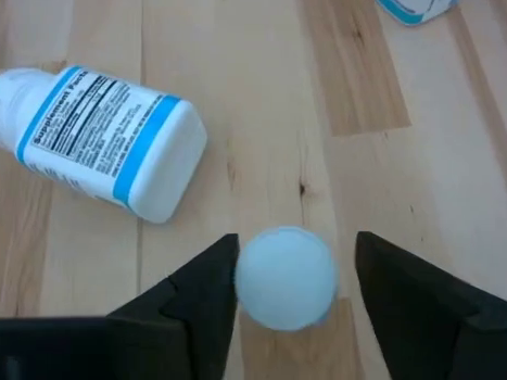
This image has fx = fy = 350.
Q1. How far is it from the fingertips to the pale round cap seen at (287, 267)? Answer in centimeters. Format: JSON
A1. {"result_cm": 2.1}

